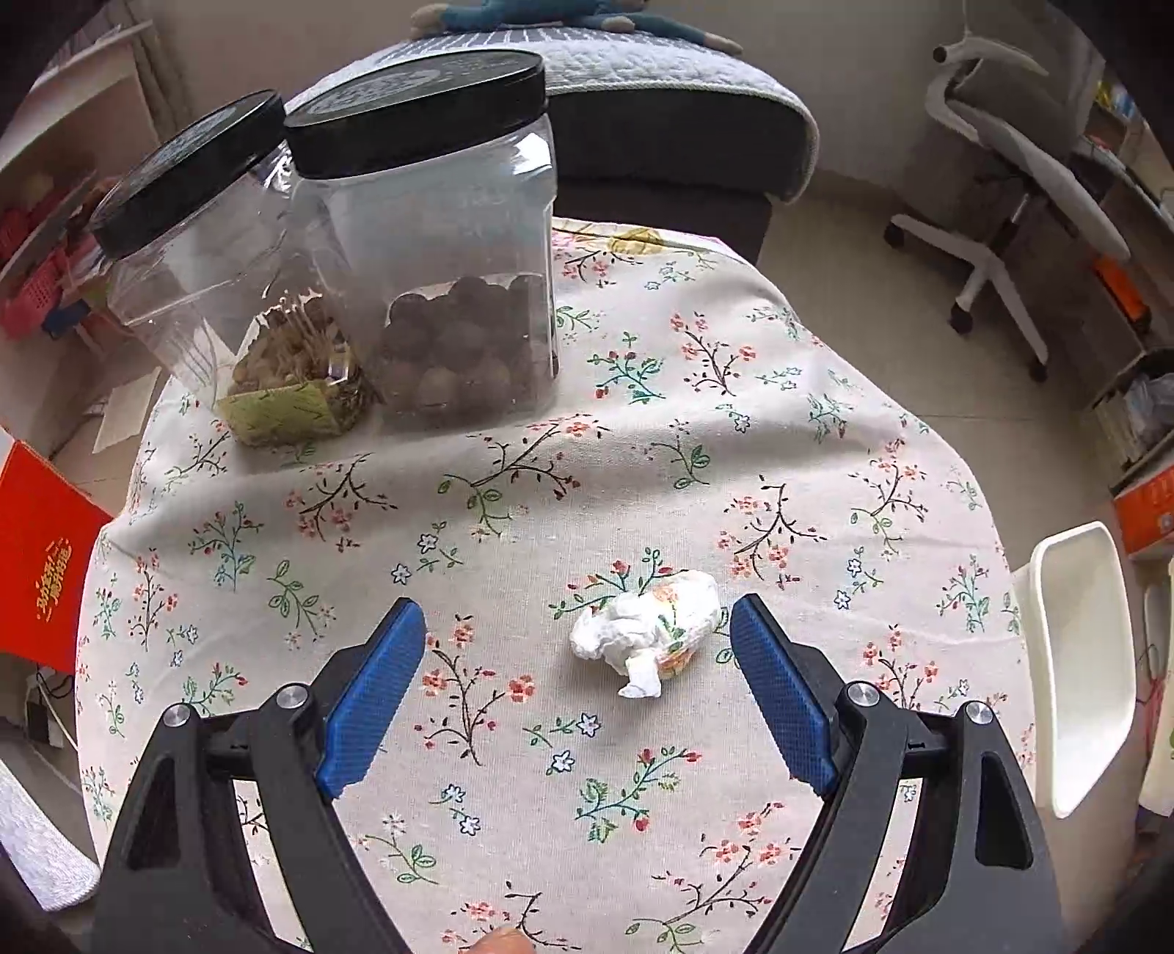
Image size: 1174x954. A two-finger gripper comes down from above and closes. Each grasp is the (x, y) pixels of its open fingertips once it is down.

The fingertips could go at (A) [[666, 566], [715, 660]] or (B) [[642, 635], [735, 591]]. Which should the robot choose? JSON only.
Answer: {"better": "A", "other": "finger_hits_object"}

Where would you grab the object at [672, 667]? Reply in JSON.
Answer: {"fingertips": [[624, 569], [679, 713]]}

